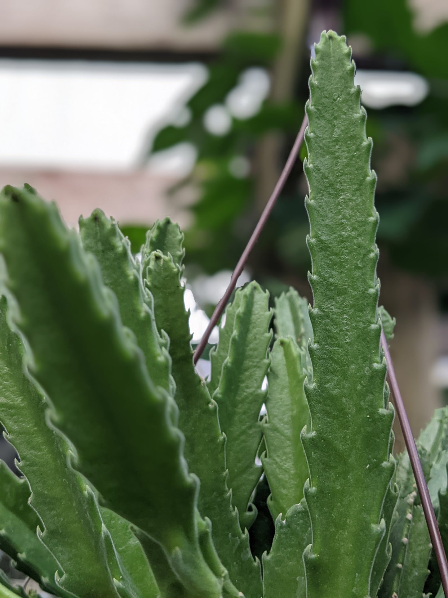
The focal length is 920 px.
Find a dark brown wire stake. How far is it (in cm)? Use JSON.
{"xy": [252, 241], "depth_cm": 37.8}
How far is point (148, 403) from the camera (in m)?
0.329
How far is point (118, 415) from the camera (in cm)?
33.0
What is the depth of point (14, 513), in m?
0.362
